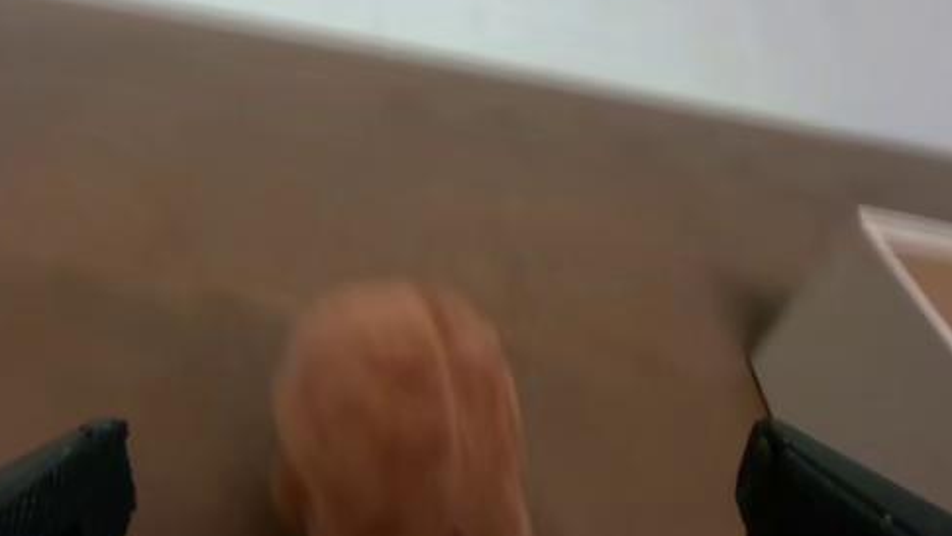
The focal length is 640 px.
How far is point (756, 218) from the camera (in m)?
0.46
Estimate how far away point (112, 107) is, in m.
0.43
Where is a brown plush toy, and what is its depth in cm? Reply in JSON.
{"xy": [397, 483], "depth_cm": 18.3}
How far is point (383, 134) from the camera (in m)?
0.46
